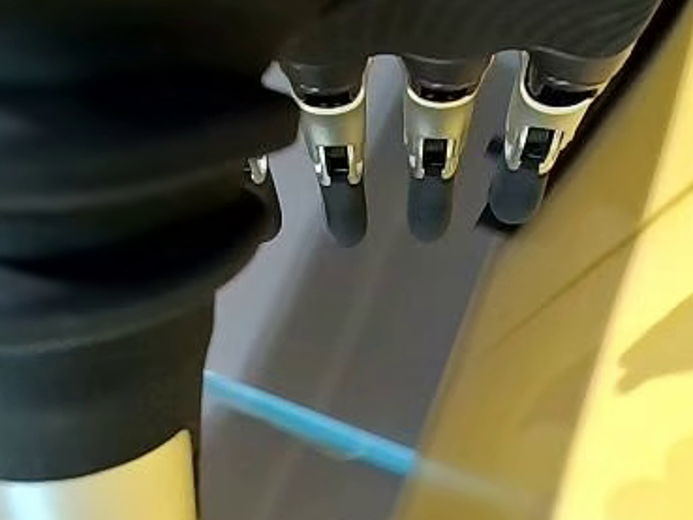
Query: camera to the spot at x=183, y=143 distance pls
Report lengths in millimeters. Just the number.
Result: 56
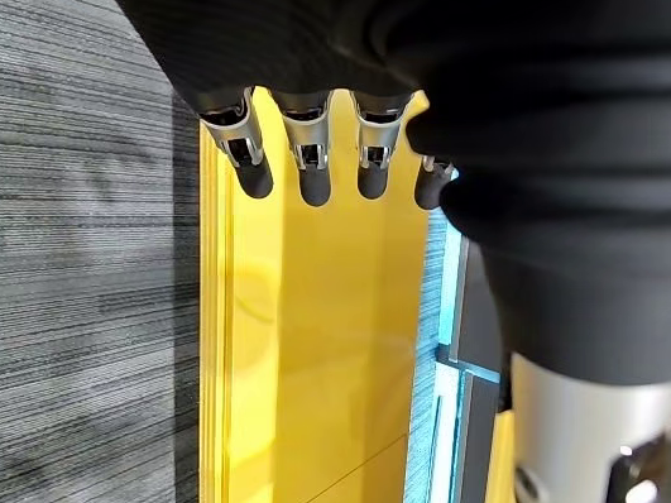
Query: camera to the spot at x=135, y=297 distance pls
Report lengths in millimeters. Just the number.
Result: 521
